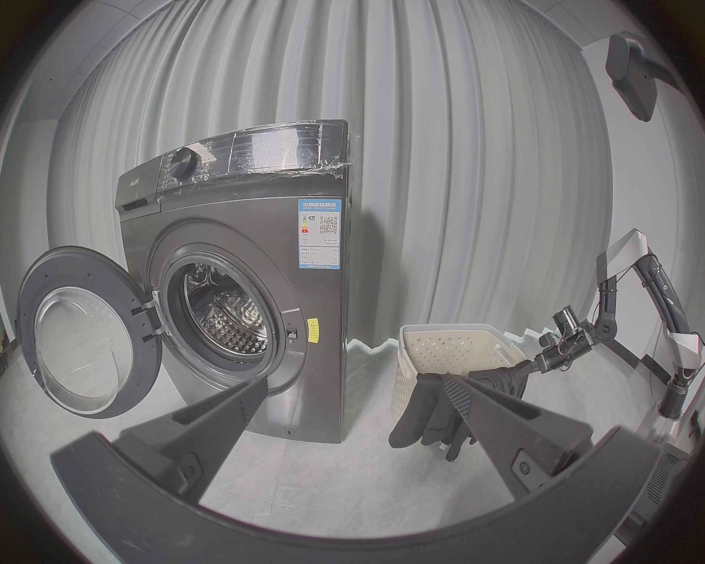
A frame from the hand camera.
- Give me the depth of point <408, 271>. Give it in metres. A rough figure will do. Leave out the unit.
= 0.93
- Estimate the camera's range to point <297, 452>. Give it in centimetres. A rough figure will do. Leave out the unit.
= 48
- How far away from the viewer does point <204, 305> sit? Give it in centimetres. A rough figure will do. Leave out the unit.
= 60
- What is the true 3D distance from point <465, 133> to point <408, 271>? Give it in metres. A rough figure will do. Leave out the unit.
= 0.72
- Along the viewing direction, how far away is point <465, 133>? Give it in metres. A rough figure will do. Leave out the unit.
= 0.65
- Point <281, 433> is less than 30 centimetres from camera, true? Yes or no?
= no
